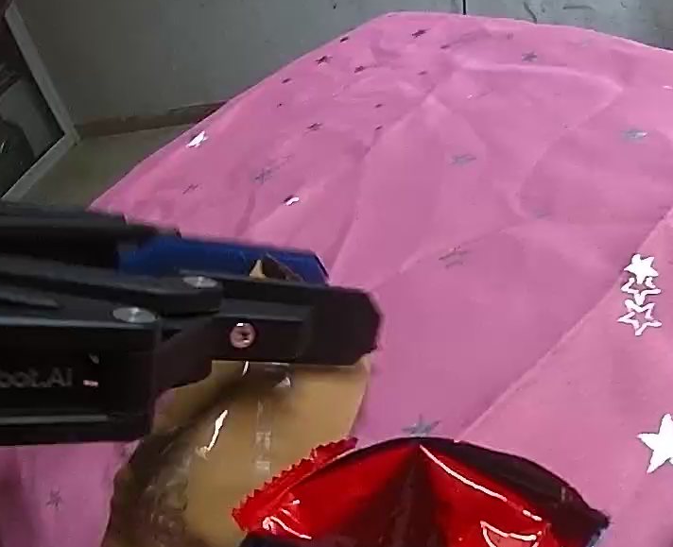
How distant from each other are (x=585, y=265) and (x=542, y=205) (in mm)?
35

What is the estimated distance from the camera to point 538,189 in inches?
7.72

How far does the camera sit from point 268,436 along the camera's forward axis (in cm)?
12.8

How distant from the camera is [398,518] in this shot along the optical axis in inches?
3.74

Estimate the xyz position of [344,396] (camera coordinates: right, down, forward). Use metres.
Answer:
(0.002, 0.030, 0.143)

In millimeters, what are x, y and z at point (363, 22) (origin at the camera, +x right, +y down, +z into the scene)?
(46, -810, 1758)

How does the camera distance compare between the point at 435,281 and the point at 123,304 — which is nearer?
the point at 123,304

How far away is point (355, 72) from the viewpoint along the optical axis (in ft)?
1.077

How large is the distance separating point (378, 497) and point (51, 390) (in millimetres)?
57

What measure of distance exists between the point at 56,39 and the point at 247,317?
10.756 ft

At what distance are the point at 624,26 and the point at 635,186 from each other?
1435 mm

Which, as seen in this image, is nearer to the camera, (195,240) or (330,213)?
(195,240)

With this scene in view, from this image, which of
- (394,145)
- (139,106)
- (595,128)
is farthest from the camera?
(139,106)

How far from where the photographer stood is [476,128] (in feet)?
0.783

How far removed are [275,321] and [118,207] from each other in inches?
8.61

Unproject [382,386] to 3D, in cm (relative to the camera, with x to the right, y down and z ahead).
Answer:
(1.2, 3.1, 15.6)

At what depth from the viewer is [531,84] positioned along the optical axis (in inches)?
10.03

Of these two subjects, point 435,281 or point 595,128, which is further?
point 595,128

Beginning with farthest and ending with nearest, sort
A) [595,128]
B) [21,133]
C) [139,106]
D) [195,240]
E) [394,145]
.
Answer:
1. [21,133]
2. [139,106]
3. [394,145]
4. [595,128]
5. [195,240]

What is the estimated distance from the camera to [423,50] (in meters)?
0.321

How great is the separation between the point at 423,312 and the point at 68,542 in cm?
13.3

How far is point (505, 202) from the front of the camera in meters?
0.196

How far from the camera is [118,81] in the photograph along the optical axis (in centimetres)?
265.0
